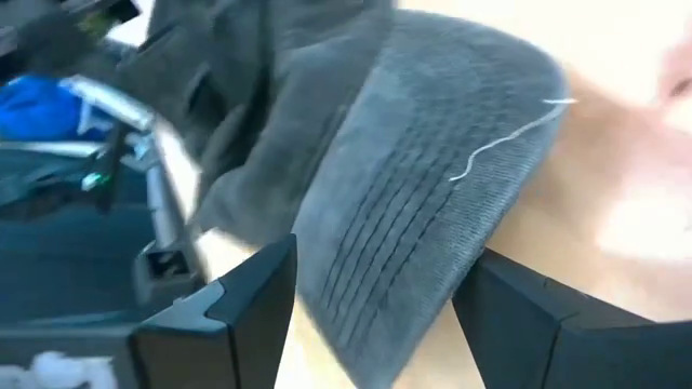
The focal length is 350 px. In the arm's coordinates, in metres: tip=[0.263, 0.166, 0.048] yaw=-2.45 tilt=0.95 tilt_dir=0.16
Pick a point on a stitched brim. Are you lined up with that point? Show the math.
Stitched brim: pixel (427, 216)
Where the gripper would land, going straight down: (382, 254)
Gap right in the picture ≈ 0.014 m
Gap up in the picture ≈ 0.012 m
Picture right, in the arm's axes = (cos(yaw), sin(yaw)) = (cos(-2.45), sin(-2.45)) = (-0.770, -0.638)
Picture up, in the arm's axes = (-sin(yaw), cos(yaw)) = (0.638, -0.770)
Move = gap right × picture right + gap up × picture up = 0.014 × (-0.770, -0.638) + 0.012 × (0.638, -0.770) = (-0.003, -0.018) m
Target = tip + move = (0.263, 0.166) + (-0.003, -0.018) = (0.260, 0.148) m
Distance to move = √((-0.003)² + (-0.018)²) = 0.018 m
Lined up (within 0.02 m)? 0.018 < 0.02, so yes
